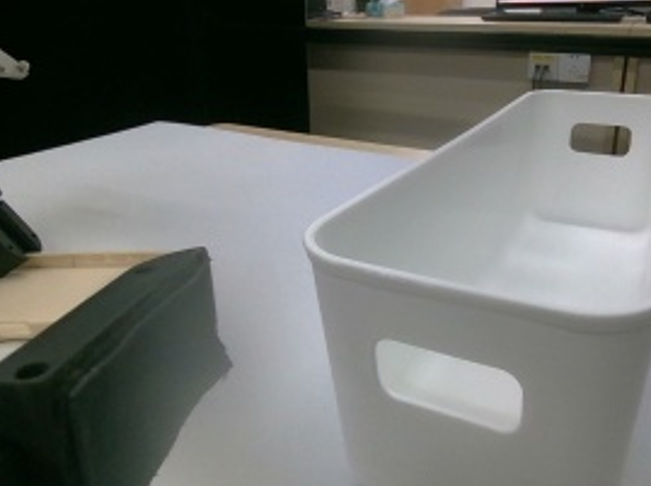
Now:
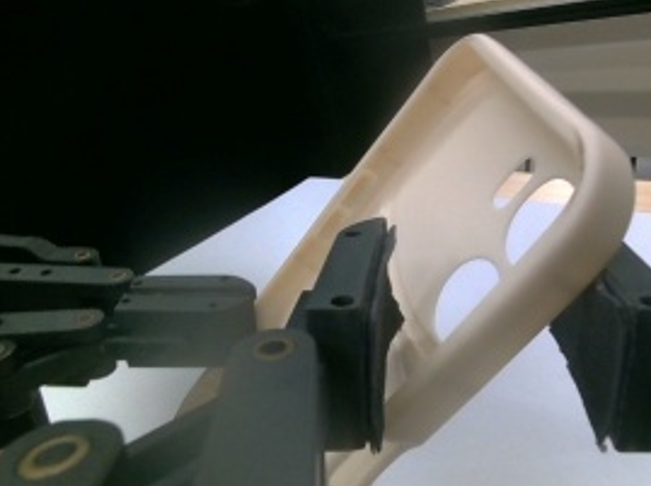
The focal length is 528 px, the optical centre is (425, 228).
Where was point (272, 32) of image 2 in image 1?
[151, 9]
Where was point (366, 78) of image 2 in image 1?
[242, 71]
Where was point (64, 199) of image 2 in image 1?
out of view
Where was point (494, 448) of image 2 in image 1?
[251, 265]
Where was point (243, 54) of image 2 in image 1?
[116, 24]
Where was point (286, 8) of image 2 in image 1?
out of view
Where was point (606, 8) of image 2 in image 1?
[459, 41]
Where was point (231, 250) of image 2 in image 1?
[64, 161]
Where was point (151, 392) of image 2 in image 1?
out of view
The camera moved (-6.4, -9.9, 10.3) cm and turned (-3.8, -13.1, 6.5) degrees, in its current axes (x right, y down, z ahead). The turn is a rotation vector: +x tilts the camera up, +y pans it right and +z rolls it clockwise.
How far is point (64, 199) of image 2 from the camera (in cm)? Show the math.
Same point in image 1: out of view, so can't triangulate
Estimated depth ≈ 115.0 cm
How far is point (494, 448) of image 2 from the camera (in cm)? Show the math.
Same point in image 1: (251, 265)
Lens distortion: small
Without the rotation = (251, 265) rotated by (3.8, 13.1, -6.5) degrees = (381, 241)
Shift in y = 241 - 448 = -207 px
Pixels from centre = 241 - 228 = 13 px
Depth = (focal length * move down - pixels from centre * move ahead) / shift = (528 * (-9.9) - 13 * 10.3) / (-207) = (-5227.2 - 133.9) / (-207) = -5361.1 / (-207) = 25.9 cm
